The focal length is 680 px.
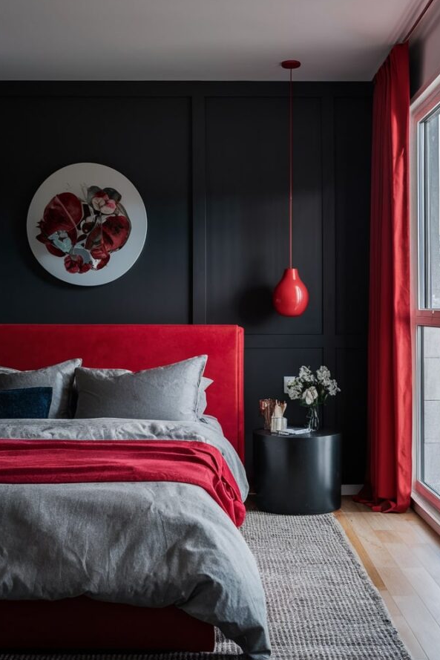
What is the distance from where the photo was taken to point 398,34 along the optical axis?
3800 mm

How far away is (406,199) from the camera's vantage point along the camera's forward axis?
13.0ft

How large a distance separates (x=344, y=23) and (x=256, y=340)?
76.8 inches

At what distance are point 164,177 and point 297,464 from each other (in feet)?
6.77

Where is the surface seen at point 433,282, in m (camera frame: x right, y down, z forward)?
(1.23, -0.27, 3.91)

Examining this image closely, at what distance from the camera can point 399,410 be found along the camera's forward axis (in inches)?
155

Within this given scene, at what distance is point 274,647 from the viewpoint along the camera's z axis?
2281 mm

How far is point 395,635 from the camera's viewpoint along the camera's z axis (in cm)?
235

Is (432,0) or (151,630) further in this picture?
(432,0)

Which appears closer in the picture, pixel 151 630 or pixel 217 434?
pixel 151 630

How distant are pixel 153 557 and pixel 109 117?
3248 mm

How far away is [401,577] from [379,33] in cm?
283

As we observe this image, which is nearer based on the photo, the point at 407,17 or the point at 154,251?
the point at 407,17

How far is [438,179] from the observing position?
3842 millimetres

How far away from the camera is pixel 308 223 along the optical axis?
455cm

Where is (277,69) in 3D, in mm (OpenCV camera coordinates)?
(364, -1637, 4328)

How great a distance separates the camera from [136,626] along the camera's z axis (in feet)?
7.12

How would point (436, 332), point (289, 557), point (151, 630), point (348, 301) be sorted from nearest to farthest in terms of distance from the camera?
1. point (151, 630)
2. point (289, 557)
3. point (436, 332)
4. point (348, 301)

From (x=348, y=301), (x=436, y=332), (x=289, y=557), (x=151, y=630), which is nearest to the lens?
(x=151, y=630)

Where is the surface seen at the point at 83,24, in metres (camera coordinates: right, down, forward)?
(-0.72, -1.62, 3.66)

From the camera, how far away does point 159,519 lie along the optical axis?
2.21 metres

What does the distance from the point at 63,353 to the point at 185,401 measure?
0.97 metres

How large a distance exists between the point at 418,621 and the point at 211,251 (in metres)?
2.72
